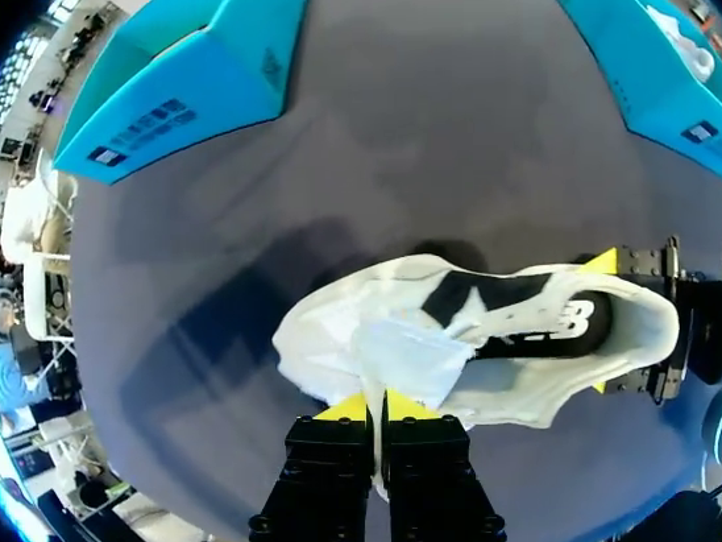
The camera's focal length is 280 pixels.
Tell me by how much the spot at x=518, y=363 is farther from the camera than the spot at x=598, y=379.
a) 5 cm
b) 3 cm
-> a
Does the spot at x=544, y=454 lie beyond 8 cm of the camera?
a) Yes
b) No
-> a
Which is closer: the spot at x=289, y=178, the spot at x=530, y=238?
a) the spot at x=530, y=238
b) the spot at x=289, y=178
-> a
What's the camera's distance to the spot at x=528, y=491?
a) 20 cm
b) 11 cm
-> a
